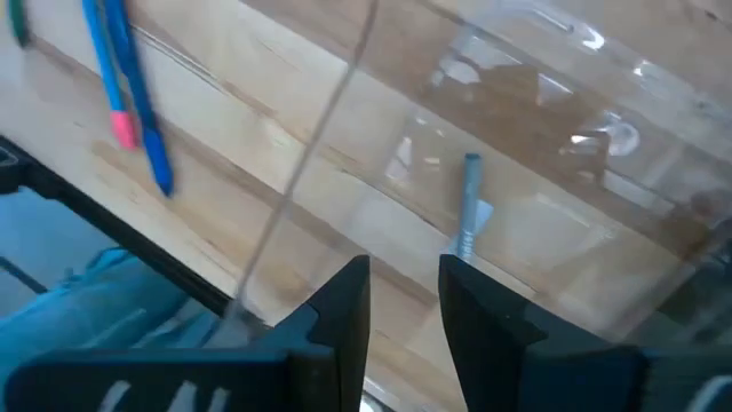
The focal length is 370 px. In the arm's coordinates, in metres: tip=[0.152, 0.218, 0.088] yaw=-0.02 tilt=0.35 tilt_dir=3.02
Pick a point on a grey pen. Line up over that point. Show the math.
Grey pen: at (474, 160)
Where the gripper would land: (456, 187)
Gap right in the picture ≈ 0.008 m
Gap up in the picture ≈ 0.014 m
Picture right, in the arm's axes = (cos(yaw), sin(yaw)) = (cos(-0.02), sin(-0.02)) = (1.000, -0.020)
Picture up, in the arm's axes = (-sin(yaw), cos(yaw)) = (0.020, 1.000)
Move = gap right × picture right + gap up × picture up = 0.008 × (1.000, -0.020) + 0.014 × (0.020, 1.000) = (0.008, 0.014) m
New position = tip + move = (0.152, 0.218) + (0.008, 0.014) = (0.160, 0.232) m
Length of the move = √(0.008² + 0.014²) = 0.016 m
Lined up before moving (within 0.02 m)? 0.016 < 0.02, so yes
